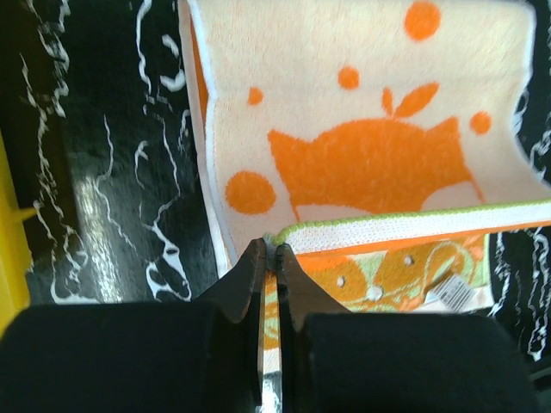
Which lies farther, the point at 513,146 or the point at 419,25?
the point at 513,146

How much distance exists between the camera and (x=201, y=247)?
22.5 centimetres

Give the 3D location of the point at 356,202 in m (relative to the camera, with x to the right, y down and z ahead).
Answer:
(0.055, -0.005, 0.231)

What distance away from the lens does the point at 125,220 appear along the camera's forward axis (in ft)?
0.680

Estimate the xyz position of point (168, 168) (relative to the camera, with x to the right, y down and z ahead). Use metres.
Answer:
(-0.068, -0.026, 0.210)

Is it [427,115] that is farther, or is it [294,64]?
[427,115]

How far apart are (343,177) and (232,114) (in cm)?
8.5

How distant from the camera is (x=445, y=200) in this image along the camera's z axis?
23.8 centimetres

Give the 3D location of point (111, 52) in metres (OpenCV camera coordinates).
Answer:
(-0.094, -0.090, 0.189)

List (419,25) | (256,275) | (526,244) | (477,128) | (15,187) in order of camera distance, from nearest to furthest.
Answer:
(256,275), (15,187), (419,25), (477,128), (526,244)

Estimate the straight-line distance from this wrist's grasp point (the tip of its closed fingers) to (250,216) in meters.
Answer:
0.061

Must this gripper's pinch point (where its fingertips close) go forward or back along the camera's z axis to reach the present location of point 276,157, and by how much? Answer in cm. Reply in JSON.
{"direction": "forward", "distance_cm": 6.9}

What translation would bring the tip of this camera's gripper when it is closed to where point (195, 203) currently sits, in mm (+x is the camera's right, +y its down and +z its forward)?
(-51, -23, 70)

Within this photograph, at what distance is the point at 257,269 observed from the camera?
11.1cm

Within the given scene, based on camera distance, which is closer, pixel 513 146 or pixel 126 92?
pixel 126 92

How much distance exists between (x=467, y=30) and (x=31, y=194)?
30.2 centimetres

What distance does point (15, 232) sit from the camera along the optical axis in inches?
6.77

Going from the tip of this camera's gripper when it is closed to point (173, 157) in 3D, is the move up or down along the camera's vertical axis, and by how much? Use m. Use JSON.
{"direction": "up", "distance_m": 0.052}

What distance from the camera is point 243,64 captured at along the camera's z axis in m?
0.203

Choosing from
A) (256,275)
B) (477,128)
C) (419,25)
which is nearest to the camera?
(256,275)

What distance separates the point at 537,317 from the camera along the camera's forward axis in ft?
1.133

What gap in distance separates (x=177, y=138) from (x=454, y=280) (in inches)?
9.97

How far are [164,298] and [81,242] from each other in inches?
2.48

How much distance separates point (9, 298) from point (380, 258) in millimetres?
230

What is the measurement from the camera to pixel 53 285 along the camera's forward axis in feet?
0.660

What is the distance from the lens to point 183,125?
208 mm

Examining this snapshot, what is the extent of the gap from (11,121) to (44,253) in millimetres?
76
